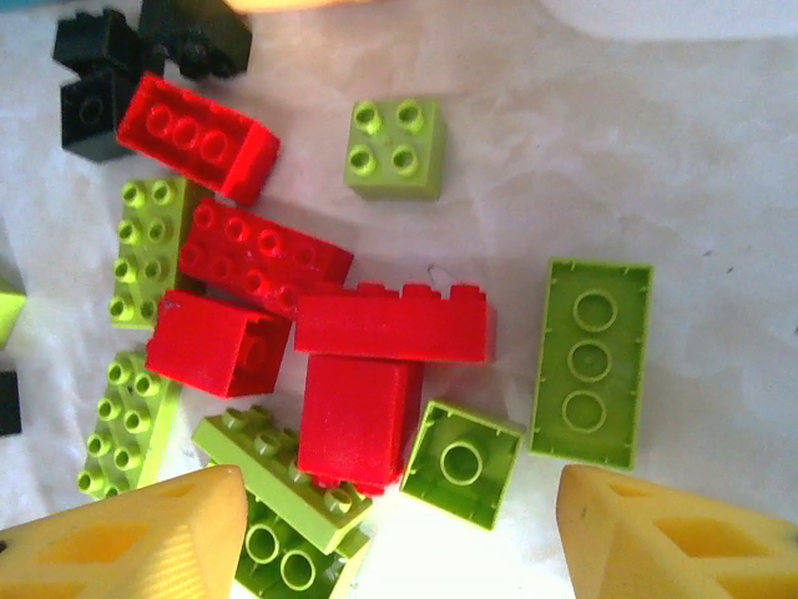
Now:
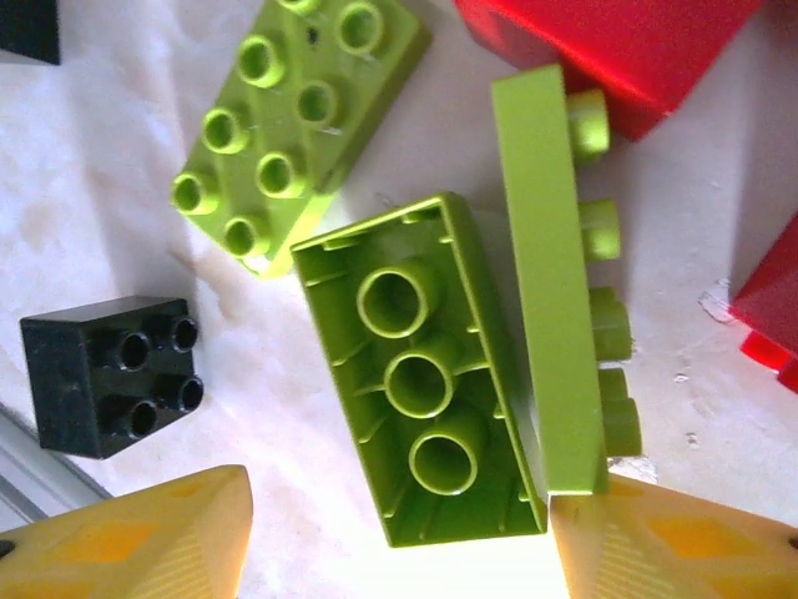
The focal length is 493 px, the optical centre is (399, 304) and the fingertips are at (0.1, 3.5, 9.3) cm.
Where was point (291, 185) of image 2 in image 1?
[129, 462]
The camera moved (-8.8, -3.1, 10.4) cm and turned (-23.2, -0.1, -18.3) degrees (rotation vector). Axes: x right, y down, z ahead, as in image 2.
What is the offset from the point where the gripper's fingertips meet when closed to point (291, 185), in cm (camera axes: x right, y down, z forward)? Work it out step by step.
In image 1: (129, 462)
Lens distortion: small
Corrected for the turn = (129, 462) rotated by (23.2, 0.1, 18.3) degrees = (129, 170)
Shift in x = 129 - 291 = -162 px
Pixels from centre = 129 - 399 = -270 px
Depth = (focal length × move right - pixels from centre × move ahead) / shift = (493 × (-8.8) - (-270) × 10.4) / (-162) = (-4338.4 - (-2808)) / (-162) = -1530.4 / (-162) = 9.4 cm
Right of the camera = (x - centre x) × depth / focal length = (291 - 399) × 9.4 / 493 = -2.1 cm
Down from the camera = (y - centre y) × depth / focal length = (185 - 304) × 9.4 / 493 = -2.3 cm
From the fingertips = (right, down, depth) - fingertips = (-2.1, -2.3, 9.4) - (0.1, 3.5, 9.3) = (-2.2, -5.8, 0.1) cm
Would closing now pinch that exact spot? no
